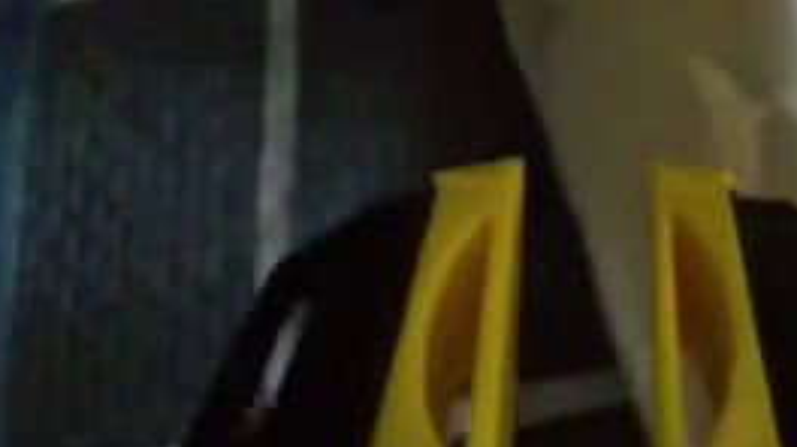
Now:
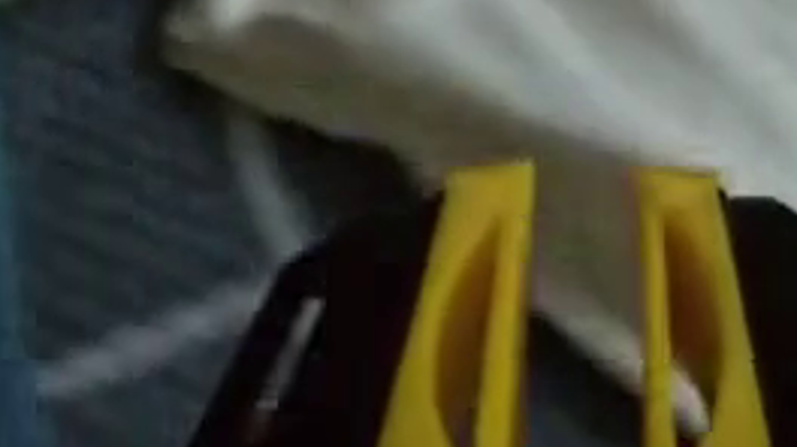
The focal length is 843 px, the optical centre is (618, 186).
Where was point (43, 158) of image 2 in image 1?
[61, 209]
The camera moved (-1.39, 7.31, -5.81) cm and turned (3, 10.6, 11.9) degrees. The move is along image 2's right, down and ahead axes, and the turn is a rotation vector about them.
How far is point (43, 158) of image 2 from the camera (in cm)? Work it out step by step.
Match in image 1: (61, 209)
Lens distortion: too large to triangulate
Estimated depth ≈ 26.8 cm
